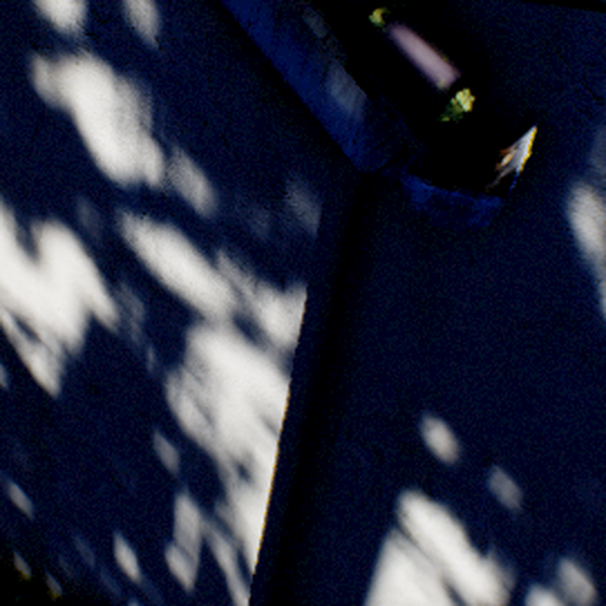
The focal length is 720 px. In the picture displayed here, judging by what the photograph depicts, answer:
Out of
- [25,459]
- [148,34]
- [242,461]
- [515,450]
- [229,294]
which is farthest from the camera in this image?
[25,459]

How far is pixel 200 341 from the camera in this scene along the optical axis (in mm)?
2971

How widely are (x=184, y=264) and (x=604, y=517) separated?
6.77 ft

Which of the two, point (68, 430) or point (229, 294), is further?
point (68, 430)

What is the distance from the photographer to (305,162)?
245cm

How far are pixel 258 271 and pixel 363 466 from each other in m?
1.44

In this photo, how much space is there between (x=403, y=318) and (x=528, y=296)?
0.52 m

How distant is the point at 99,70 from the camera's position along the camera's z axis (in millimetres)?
2555

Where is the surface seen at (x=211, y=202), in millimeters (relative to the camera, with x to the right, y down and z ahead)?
(-355, -386, 2650)

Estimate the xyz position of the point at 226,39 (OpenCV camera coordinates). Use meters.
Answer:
(-0.26, -0.90, 2.33)

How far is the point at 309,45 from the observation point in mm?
2150

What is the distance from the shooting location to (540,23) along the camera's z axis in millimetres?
2566

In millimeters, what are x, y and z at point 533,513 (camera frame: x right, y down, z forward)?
(968, 890, 3512)

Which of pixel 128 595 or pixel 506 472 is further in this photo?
pixel 128 595

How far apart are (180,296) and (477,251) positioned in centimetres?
121

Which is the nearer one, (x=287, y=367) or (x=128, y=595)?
(x=287, y=367)

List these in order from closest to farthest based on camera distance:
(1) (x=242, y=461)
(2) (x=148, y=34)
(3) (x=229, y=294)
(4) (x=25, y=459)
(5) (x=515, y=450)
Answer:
(2) (x=148, y=34) < (3) (x=229, y=294) < (1) (x=242, y=461) < (5) (x=515, y=450) < (4) (x=25, y=459)

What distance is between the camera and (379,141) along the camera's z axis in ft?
7.29

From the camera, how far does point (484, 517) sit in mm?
3619

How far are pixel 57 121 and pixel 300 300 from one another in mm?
1215

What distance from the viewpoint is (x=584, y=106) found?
2651 mm

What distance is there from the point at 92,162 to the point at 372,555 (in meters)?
2.50

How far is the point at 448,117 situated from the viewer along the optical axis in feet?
6.75
